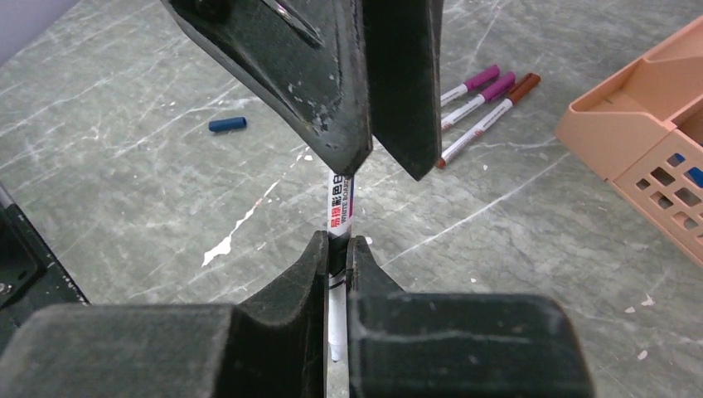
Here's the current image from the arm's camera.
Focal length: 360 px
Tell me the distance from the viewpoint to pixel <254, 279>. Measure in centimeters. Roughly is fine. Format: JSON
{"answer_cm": 34}
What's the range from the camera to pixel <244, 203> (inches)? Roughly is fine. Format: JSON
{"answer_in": 15}
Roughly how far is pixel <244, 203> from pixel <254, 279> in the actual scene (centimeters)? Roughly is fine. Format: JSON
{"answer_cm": 8}
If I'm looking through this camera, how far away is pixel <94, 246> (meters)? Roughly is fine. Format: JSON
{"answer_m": 0.39}
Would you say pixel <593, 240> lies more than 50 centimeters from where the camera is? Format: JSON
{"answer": false}
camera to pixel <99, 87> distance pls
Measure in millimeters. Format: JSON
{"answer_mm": 484}
